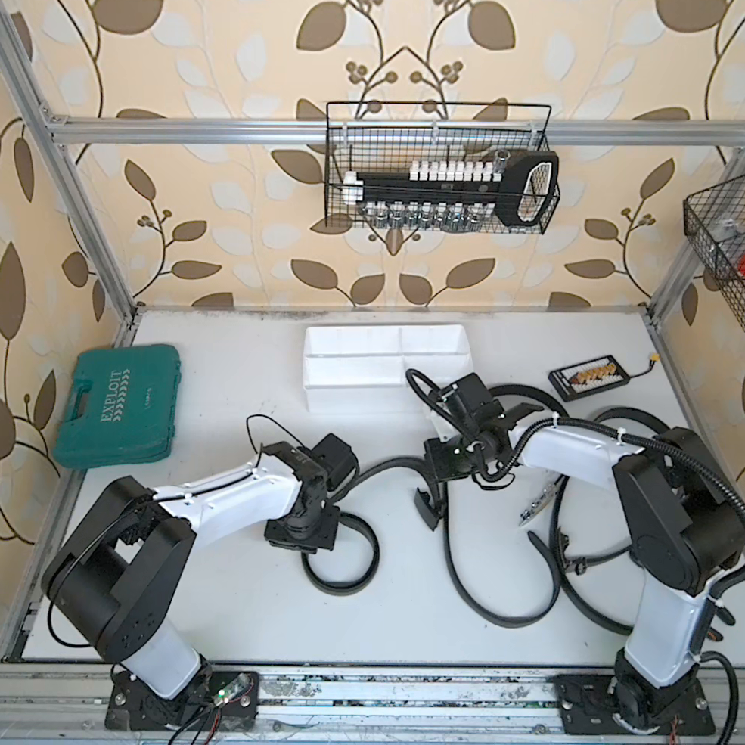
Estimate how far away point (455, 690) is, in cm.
76.8
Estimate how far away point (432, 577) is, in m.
0.868
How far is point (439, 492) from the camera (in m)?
0.925
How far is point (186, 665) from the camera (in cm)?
62.9
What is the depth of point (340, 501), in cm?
91.6
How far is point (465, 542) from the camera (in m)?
0.898
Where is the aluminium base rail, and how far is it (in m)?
(299, 707), 0.765 m
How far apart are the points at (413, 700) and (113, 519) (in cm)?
52.4
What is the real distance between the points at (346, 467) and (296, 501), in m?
0.132
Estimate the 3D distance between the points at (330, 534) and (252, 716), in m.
0.254
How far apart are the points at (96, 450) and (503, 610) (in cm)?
70.9
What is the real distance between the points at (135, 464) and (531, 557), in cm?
69.4
